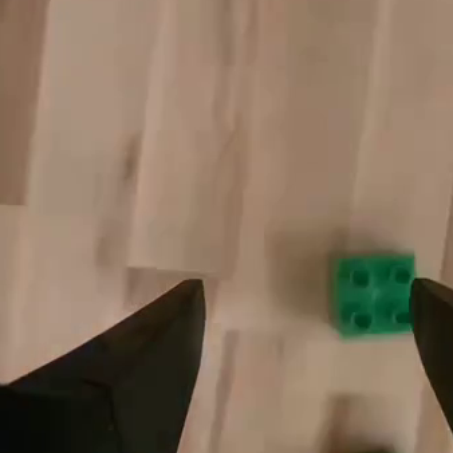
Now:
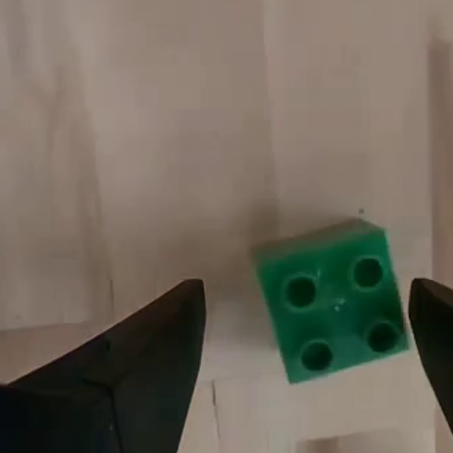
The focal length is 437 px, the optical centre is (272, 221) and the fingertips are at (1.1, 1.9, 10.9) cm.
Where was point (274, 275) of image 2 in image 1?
[340, 271]
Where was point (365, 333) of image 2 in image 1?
[394, 312]
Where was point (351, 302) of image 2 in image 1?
[389, 292]
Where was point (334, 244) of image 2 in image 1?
[384, 255]
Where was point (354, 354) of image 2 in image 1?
[385, 324]
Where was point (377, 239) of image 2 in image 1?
[409, 259]
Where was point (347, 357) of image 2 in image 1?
[380, 325]
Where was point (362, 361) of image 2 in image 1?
[390, 329]
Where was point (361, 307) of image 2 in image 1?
[394, 296]
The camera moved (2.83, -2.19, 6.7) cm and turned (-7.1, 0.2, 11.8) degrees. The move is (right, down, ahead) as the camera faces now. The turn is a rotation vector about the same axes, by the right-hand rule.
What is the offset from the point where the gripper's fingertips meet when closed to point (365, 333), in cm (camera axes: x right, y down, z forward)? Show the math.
In image 1: (394, 312)
Lens distortion: small
Corrected for the turn = (394, 312) rotated by (7.1, -0.2, -11.8) degrees = (401, 231)
Disparity in y = 231 - 333 = -102 px
Pixels from centre = 231 - 221 = 10 px
Depth = (focal length · move down - pixels from centre · move ahead) / disparity = (437 · (-2.19) - 10 · 6.7) / (-102) = (-957.03 - 67) / (-102) = -1024.03 / (-102) = 10.0 cm
Right of the camera = (x - centre x) · depth / focal length = (365 - 272) · 10.0 / 437 = 2.1 cm
Down from the camera = (y - centre y) · depth / focal length = (333 - 221) · 10.0 / 437 = 2.6 cm
From the fingertips = (right, down, depth) - fingertips = (2.1, 2.6, 10.0) - (1.1, 1.9, 10.9) = (1.0, 0.7, -0.9) cm
Between the fingers? yes
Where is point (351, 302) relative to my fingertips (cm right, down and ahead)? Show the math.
In image 1: (389, 292)
Lens distortion: small
Corrected for the turn = (389, 292) rotated by (7.1, -0.2, -11.8) degrees = (393, 213)
Disparity in y = 213 - 302 = -89 px
Pixels from centre = 213 - 221 = -8 px
Depth = (focal length · move down - pixels from centre · move ahead) / disparity = (437 · (-2.19) - (-8) · 6.7) / (-89) = (-957.03 - (-53.6)) / (-89) = -903.43 / (-89) = 10.2 cm
Right of the camera = (x - centre x) · depth / focal length = (351 - 272) · 10.2 / 437 = 1.8 cm
Down from the camera = (y - centre y) · depth / focal length = (302 - 221) · 10.2 / 437 = 1.9 cm
From the fingertips = (right, down, depth) - fingertips = (1.8, 1.9, 10.2) - (1.1, 1.9, 10.9) = (0.7, 0.0, -0.7) cm
Between the fingers? yes
